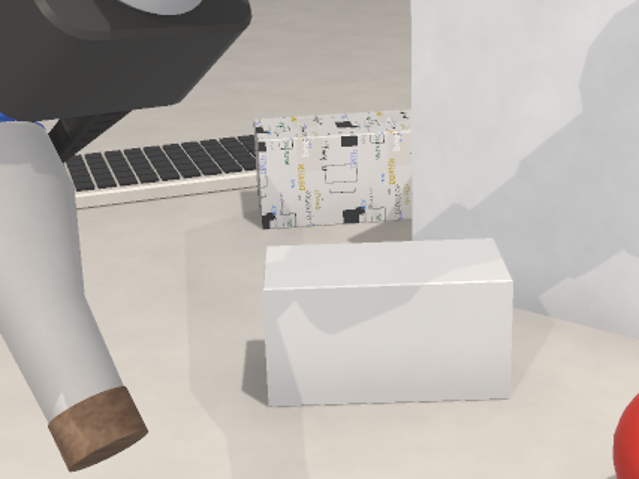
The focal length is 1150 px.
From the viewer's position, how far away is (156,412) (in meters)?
0.646

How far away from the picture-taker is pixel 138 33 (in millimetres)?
326

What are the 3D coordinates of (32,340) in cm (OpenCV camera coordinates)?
(-9.7, 3.4, 38.6)

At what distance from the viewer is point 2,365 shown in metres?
0.709

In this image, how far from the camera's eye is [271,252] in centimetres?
67.5

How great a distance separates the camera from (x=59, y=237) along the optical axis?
0.397 metres

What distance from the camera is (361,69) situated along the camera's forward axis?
59.15 inches

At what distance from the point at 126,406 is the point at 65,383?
0.072ft

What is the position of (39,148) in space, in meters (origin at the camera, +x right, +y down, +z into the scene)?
(-0.099, -0.032, 0.403)

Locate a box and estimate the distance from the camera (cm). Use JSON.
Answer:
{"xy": [386, 322], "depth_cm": 63.1}

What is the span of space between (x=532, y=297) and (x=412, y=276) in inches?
6.01

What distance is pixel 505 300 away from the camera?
0.627m

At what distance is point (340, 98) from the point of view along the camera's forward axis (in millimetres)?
1356
